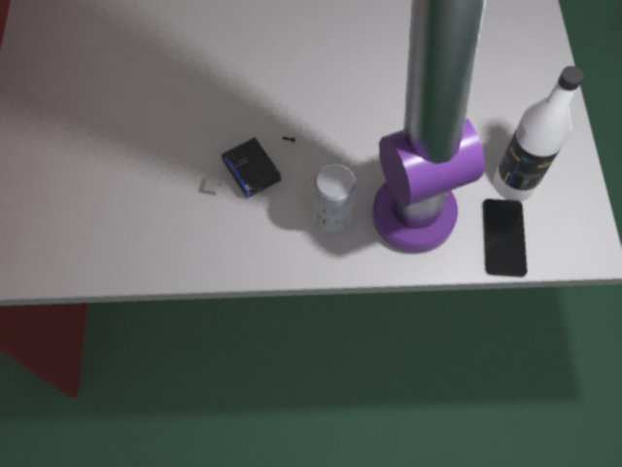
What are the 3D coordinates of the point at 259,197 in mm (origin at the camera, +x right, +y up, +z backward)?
(-92, 63, -1202)

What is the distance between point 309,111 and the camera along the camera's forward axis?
1.282 metres

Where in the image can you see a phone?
(504, 237)

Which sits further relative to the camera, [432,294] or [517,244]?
[432,294]

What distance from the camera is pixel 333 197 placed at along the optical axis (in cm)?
106.4

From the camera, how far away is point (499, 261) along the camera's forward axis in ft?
3.741

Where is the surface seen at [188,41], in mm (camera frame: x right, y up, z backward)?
(-245, 382, -1356)

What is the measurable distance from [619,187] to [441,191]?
4.027ft

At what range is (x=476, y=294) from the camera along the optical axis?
1850 mm

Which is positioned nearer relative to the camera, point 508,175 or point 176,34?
point 508,175

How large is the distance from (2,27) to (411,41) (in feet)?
3.046

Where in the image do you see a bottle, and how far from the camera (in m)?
(537, 139), 1.032 m

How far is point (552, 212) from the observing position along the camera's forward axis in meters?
1.189

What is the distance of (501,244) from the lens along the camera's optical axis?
45.41 inches

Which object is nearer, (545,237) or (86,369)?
(545,237)

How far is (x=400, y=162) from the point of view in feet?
3.165

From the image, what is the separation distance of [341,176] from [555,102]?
334 millimetres

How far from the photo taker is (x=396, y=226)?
3.737ft

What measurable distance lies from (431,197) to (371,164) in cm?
24.3
